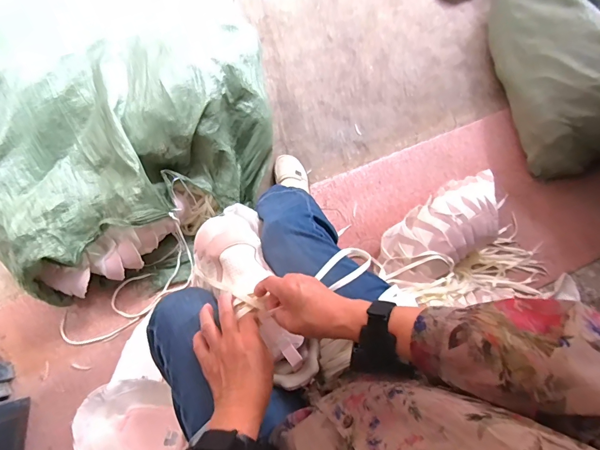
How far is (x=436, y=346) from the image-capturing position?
326mm

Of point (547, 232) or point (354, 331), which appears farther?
point (547, 232)

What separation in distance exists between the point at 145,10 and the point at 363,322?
3.178 ft

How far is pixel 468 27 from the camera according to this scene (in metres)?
1.263

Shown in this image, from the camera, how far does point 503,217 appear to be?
1.035 metres

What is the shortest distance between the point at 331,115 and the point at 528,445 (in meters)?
1.011

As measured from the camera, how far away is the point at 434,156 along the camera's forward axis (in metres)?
1.065

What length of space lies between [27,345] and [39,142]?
47.1 centimetres

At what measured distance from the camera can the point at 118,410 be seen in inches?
24.38

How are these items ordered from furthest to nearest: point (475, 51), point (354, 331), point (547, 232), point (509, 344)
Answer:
point (475, 51), point (547, 232), point (354, 331), point (509, 344)

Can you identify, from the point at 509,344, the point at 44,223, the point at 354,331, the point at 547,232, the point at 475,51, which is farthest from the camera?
the point at 475,51

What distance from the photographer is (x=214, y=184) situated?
0.864 m

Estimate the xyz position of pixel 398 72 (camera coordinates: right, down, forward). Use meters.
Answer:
(0.325, -0.505, 1.187)

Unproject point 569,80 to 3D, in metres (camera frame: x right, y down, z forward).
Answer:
(0.674, -0.361, 0.901)

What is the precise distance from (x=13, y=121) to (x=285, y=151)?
642 mm

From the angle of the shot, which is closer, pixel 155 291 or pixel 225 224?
pixel 225 224

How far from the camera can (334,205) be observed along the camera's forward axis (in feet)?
3.286

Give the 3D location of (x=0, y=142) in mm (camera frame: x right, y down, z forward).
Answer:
(-636, -175, 764)

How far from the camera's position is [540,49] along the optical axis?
936 mm

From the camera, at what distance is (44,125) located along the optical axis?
78.5cm

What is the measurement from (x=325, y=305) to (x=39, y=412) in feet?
2.695

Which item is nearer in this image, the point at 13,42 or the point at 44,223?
the point at 44,223

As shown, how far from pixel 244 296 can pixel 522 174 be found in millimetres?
978
